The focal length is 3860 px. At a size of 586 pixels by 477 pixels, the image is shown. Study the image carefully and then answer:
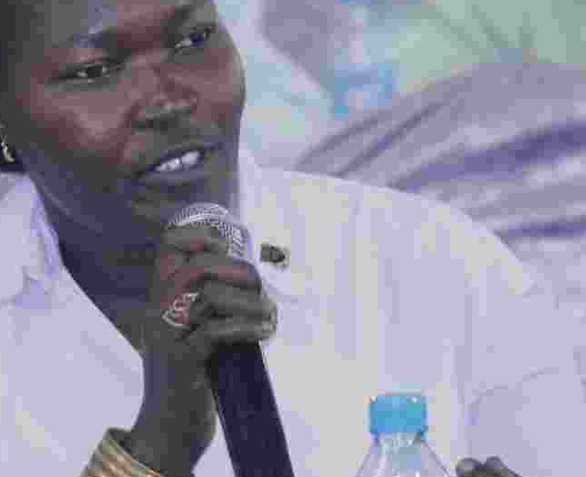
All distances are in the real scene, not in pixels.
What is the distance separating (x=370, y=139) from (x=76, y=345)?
2.26 metres

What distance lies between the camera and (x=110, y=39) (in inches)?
133

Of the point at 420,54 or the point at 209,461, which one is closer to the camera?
the point at 209,461

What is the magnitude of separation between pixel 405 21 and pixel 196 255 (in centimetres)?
597

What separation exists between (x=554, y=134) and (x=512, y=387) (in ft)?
8.23

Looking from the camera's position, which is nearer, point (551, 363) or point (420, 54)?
point (551, 363)

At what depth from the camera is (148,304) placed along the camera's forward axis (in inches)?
114

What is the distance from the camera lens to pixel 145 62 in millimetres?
3375

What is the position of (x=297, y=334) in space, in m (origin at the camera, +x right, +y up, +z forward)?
(0.00, -0.09, 3.69)

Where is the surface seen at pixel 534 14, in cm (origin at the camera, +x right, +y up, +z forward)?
(53, 49, 848)

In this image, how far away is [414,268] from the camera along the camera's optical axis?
373 centimetres

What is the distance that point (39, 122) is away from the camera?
348 centimetres

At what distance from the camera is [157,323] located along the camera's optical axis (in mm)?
2899

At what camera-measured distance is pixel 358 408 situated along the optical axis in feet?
11.9

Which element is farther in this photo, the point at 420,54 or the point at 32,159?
the point at 420,54

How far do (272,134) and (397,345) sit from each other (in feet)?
8.65

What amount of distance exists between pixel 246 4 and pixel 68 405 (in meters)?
2.97

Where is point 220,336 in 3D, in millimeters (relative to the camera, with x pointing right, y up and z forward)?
(-52, -71, 2780)

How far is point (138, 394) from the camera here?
12.0 ft

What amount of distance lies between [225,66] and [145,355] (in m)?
0.42

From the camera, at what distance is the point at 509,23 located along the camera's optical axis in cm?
844
